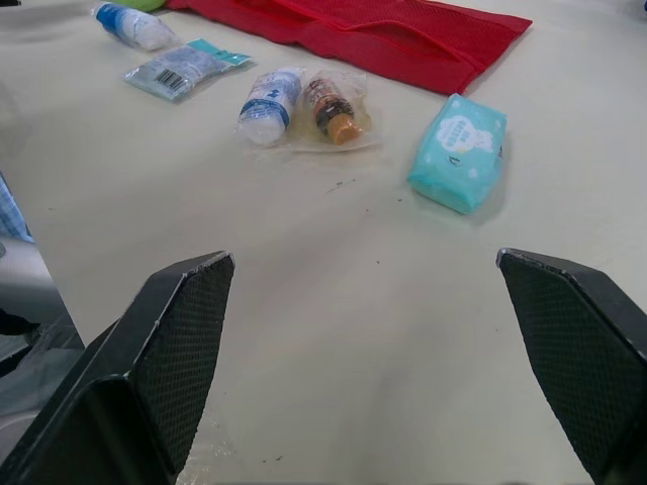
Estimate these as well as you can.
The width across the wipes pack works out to 4.9 centimetres.
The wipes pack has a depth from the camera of 22.0 centimetres.
